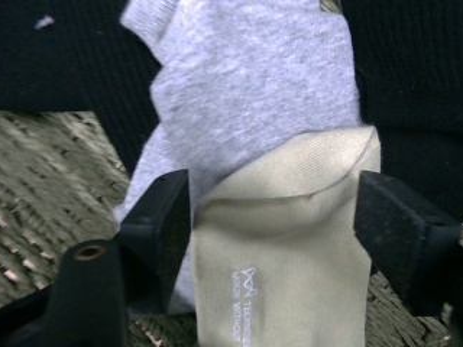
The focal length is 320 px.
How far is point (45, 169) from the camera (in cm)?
14.6
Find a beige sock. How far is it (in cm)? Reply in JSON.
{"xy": [279, 276], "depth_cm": 12.8}
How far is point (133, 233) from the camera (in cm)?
6.7
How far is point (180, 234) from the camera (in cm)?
8.3
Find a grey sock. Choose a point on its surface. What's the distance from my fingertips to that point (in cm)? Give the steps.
Where the fingertips would meet: pixel (270, 191), depth ≈ 11.2 cm
Grey sock: pixel (258, 87), depth ≈ 11.1 cm
Ahead = object depth - fingertip depth = 11.1 - 11.2 = -0.1 cm
Right of the fingertips ≈ -0.4 cm
Down from the fingertips ≈ -3.7 cm
Straight-line distance = sqrt(ahead^2 + right^2 + down^2) = sqrt((-0.1)^2 + (-0.4)^2 + (-3.7)^2) = 3.7 cm
